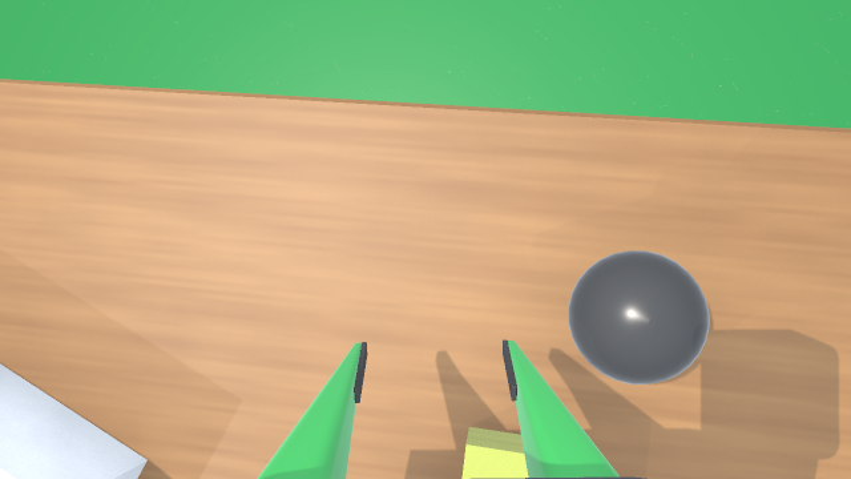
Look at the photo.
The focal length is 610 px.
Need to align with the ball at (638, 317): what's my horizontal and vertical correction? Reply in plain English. In the plane perpendicular to the gripper's axis, the tool must move to align with the ball at (638, 317) by 2.3in right and 0.3in up.
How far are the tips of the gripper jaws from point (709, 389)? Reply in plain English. Point (709, 389) lies roughly 4.2in from the fingertips.
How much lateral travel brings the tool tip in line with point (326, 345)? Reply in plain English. The lateral move that lines the hand up with point (326, 345) is 1.6in left.
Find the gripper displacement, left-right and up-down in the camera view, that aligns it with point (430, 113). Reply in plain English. In the wrist camera view, aligning the jaws with point (430, 113) takes a move of 0.0in left and 1.9in up.
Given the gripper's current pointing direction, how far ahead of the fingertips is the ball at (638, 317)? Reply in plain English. The forward offset of the ball at (638, 317) from the gripper's fingertips along the tool axis is 0.2in.
